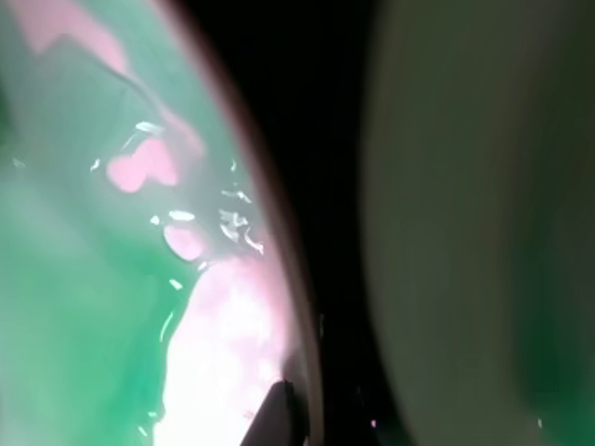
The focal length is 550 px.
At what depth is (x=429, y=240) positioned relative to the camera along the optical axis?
75 millimetres

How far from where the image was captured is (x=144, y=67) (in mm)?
76

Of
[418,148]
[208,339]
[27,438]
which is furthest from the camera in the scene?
[27,438]

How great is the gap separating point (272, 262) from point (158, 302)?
0.02m

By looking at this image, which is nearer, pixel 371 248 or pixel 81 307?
pixel 371 248

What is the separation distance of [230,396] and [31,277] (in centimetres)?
4.3

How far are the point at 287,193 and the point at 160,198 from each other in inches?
0.81

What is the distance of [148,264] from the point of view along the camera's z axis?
0.09 metres

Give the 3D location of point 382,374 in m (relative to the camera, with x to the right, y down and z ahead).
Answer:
(0.013, 0.024, 0.084)

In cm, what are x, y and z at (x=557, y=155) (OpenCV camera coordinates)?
(3.2, -0.8, 6.7)

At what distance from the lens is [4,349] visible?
11.2cm

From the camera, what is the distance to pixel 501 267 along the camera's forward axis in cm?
7.3

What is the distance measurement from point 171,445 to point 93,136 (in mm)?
61

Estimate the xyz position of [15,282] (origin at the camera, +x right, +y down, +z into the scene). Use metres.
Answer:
(-0.053, 0.011, 0.102)

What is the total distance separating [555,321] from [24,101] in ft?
0.28

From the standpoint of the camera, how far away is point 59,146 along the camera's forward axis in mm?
86

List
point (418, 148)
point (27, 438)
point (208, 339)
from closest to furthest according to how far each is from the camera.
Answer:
1. point (418, 148)
2. point (208, 339)
3. point (27, 438)

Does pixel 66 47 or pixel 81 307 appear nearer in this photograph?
pixel 66 47

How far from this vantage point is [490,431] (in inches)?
3.19

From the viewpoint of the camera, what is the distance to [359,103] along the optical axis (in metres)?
0.07

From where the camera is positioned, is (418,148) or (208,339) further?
(208,339)

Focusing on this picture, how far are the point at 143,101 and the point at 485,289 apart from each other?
5.5 centimetres

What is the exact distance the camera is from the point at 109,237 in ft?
0.29
